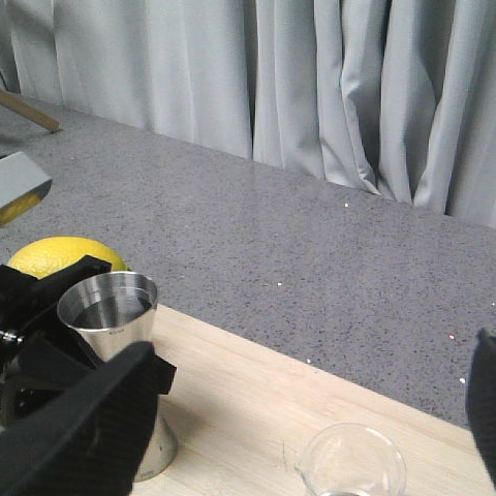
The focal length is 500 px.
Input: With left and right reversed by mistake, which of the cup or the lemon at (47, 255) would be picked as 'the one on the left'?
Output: The cup
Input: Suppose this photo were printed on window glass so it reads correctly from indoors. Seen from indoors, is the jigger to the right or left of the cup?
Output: Left
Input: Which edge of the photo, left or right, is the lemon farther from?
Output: Right
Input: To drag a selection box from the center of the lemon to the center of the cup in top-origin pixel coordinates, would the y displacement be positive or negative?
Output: Positive
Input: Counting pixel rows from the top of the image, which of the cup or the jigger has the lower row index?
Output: The jigger
